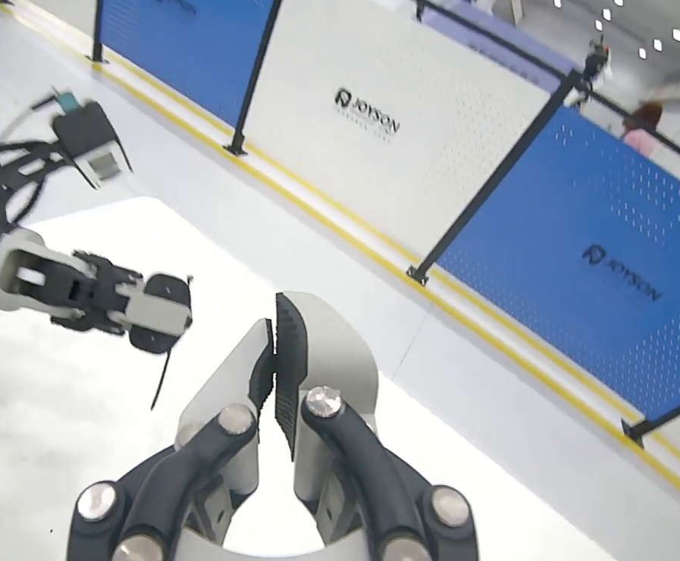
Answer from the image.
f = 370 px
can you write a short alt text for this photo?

a wrist view of a robot gripper over a bright white surface, with another robot arm to the left and blue and white panels behind.

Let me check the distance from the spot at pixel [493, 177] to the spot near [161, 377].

175 centimeters

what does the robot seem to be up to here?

it doesn't seem to be handling anything yet, just holding its gripper over an empty white surface.

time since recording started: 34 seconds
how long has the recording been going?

it's been going for 34 seconds.

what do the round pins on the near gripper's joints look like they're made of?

they look like shiny silver metal.

